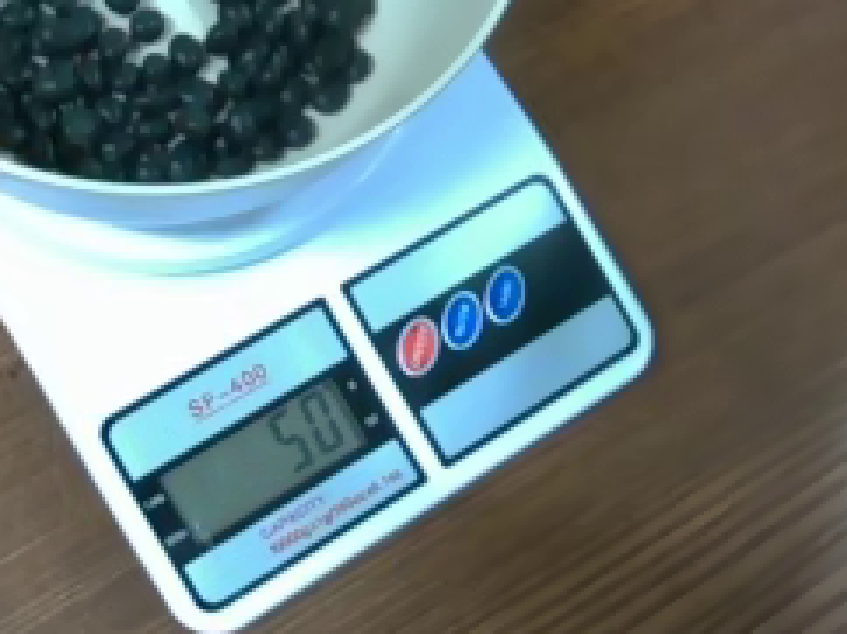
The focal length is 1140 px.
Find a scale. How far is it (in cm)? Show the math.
Position in the image: (306, 359)
Edges: (48, 395), (527, 119)
Span in the image = √((527 - 48)² + (395 - 119)²) = 553 px
Physical span ≈ 15.0 cm
Depth = focal length × physical span / span in the image = 1140 × 15.0 / 553 = 30.9 cm
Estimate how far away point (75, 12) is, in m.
0.283
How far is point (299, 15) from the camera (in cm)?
28.6
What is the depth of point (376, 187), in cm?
30.5
